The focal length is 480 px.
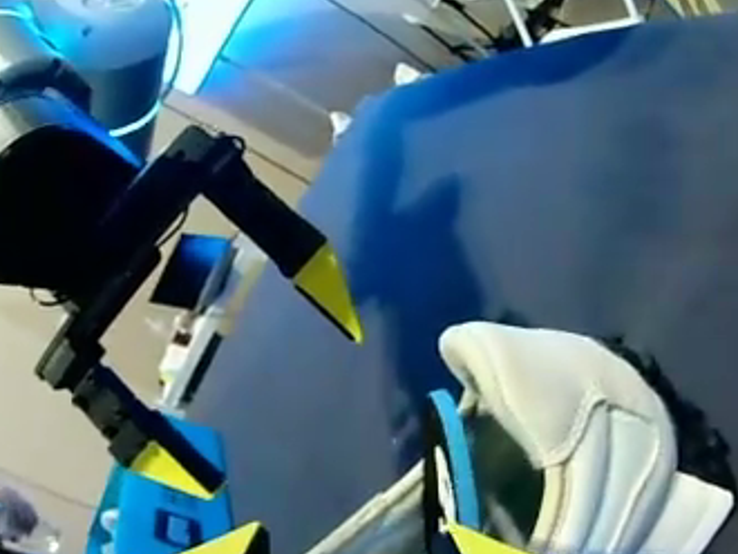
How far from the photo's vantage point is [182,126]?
6.617 feet

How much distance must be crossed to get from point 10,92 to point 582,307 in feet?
1.040

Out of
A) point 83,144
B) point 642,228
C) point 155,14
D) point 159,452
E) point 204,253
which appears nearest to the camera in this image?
point 83,144

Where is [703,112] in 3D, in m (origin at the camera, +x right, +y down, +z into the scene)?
(0.202, -0.109, 0.225)

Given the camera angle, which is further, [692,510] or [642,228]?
[642,228]

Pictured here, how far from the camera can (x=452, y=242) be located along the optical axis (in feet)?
1.299

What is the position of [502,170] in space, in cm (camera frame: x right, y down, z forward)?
(11.2, -9.2, 38.5)

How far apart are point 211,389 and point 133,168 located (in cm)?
76.4

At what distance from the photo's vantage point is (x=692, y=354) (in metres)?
0.176

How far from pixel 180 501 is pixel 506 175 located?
0.488 meters

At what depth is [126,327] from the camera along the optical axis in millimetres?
2238

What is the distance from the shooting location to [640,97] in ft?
0.914

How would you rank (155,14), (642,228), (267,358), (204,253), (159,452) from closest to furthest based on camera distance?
(159,452) < (642,228) < (155,14) < (267,358) < (204,253)

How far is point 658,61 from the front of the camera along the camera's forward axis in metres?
0.276

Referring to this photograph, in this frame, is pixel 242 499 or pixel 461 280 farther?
pixel 242 499

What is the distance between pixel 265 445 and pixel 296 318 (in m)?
0.185

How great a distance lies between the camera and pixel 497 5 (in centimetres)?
161.1

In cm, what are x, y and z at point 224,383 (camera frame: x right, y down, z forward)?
(-25.8, 18.5, 80.1)

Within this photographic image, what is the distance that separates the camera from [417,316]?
38.5 centimetres

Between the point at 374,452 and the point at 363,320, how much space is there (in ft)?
0.497

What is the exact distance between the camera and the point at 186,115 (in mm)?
2016

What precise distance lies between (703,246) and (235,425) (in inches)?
24.22

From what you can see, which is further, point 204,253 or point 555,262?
point 204,253
